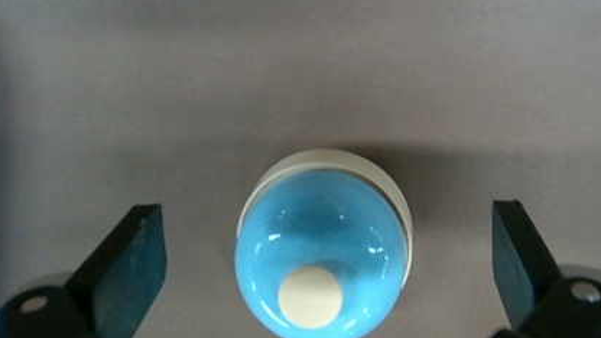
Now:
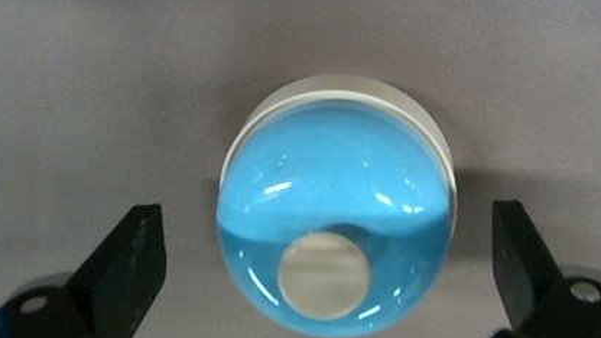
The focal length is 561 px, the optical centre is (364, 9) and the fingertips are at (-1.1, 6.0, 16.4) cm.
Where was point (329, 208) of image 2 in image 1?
[314, 249]
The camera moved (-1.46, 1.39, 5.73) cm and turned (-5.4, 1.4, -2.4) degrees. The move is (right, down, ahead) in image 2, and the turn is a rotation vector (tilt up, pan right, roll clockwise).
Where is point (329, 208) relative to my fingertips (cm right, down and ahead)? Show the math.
Same point in image 1: (314, 249)
Lens distortion: small
Without the rotation = (314, 249) rotated by (5.4, -1.4, 2.4) degrees = (293, 187)
Disparity in x = 293 - 329 = -36 px
Pixels from centre = 293 - 364 = -71 px
Depth = (focal length * move right - pixels from centre * move ahead) / disparity = (561 * (-1.46) - (-71) * 5.73) / (-36) = (-819.06 - (-406.83)) / (-36) = -412.23 / (-36) = 11.5 cm
Right of the camera = (x - centre x) * depth / focal length = (329 - 364) * 11.5 / 561 = -0.7 cm
Down from the camera = (y - centre y) * depth / focal length = (208 - 9) * 11.5 / 561 = 4.1 cm
From the fingertips = (right, down, depth) - fingertips = (-0.7, 4.1, 11.5) - (-1.1, 6.0, 16.4) = (0.4, -1.9, -4.9) cm
Is that point where the fingertips would close? no
